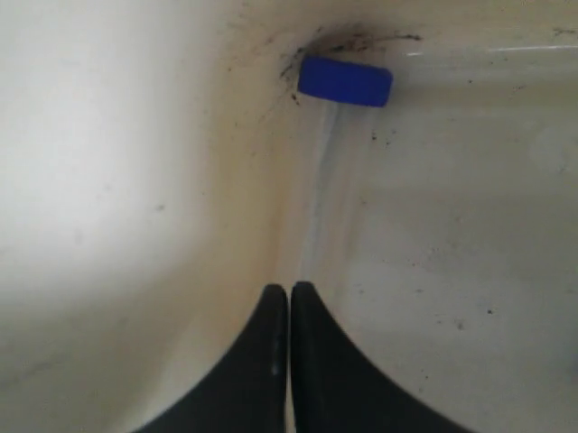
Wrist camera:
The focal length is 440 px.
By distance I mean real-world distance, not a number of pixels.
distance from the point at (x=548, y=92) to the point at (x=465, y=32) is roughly 3.5 cm
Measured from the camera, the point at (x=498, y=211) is 16.8 cm away.
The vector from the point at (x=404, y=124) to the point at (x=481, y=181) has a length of 3.7 cm.
